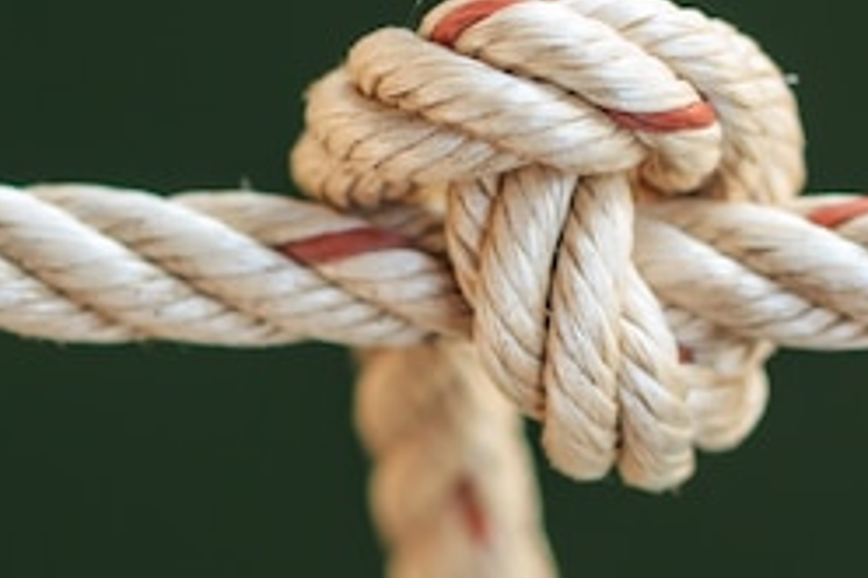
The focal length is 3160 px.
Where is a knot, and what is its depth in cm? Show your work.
Location: (568, 197)
Edge pixels: (449, 1), (719, 446)
Span in pixels = sqrt((719 - 449)**2 + (446 - 1)**2) = 521 px
Physical span ~ 4.3 cm
Distance from the camera = focal length * physical span / span in pixels = 3160 * 4.3 / 521 = 26.1 cm
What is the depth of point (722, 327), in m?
0.268
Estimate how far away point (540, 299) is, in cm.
26.2
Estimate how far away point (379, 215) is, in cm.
27.3
